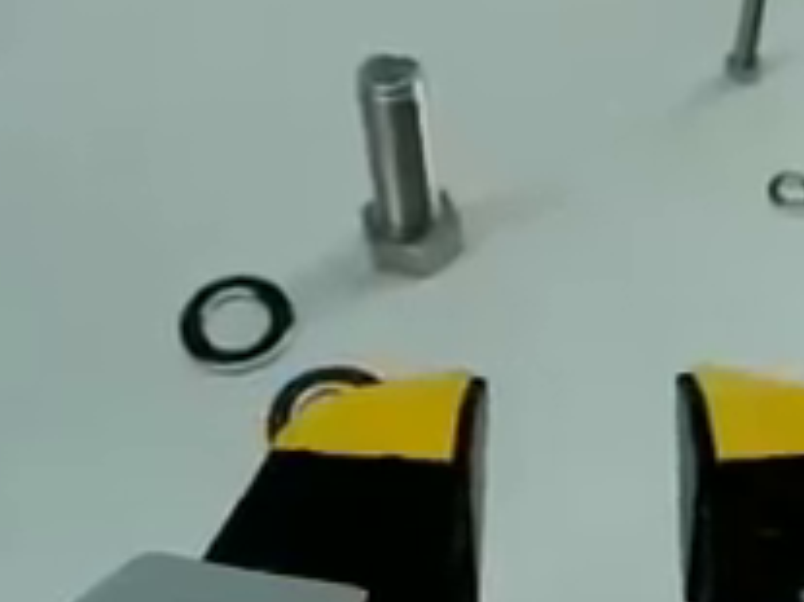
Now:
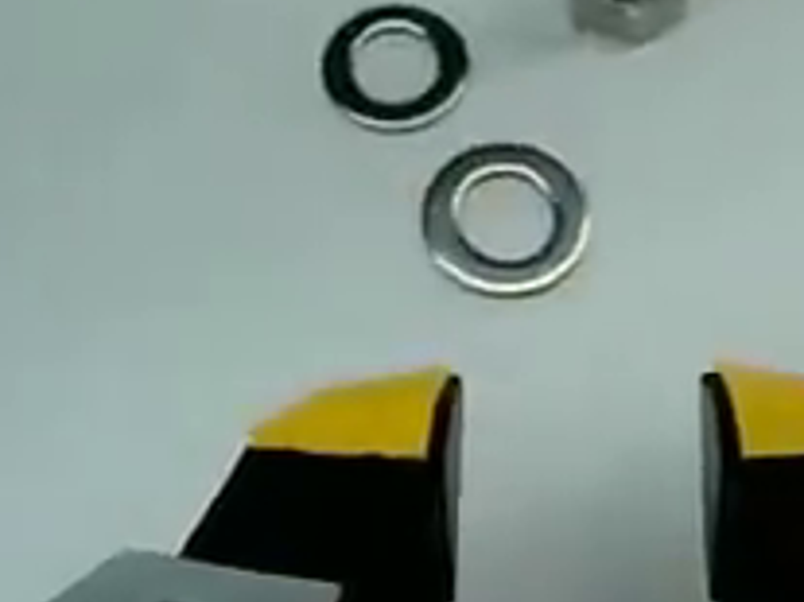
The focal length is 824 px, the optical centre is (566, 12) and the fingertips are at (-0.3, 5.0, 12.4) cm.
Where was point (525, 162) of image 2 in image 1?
[344, 380]
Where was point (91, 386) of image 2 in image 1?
[21, 591]
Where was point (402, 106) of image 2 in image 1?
[244, 351]
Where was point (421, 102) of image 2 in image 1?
[259, 346]
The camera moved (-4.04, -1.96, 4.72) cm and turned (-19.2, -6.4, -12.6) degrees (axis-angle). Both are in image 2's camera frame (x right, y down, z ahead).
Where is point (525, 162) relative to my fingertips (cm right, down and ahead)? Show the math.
Match in image 1: (344, 380)
Lens distortion: too large to triangulate
Depth ~ 18.8 cm
Right of the camera = (x - centre x) * depth / focal length = (525 - 566) * 18.8 / 824 = -0.9 cm
Down from the camera = (y - centre y) * depth / focal length = (162 - 12) * 18.8 / 824 = 3.4 cm
From the fingertips = (right, down, depth) - fingertips = (-0.9, 3.4, 18.8) - (-0.3, 5.0, 12.4) = (-0.6, -1.6, 6.4) cm
Between the fingers? no
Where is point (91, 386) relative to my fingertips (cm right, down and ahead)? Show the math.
Match in image 1: (21, 591)
Lens distortion: too large to triangulate
Depth ~ 14.1 cm
Right of the camera ~ -10.1 cm
Down from the camera ~ 8.0 cm
From the fingertips = (right, down, depth) - fingertips = (-10.1, 8.0, 14.1) - (-0.3, 5.0, 12.4) = (-9.8, 3.0, 1.7) cm
Between the fingers? no
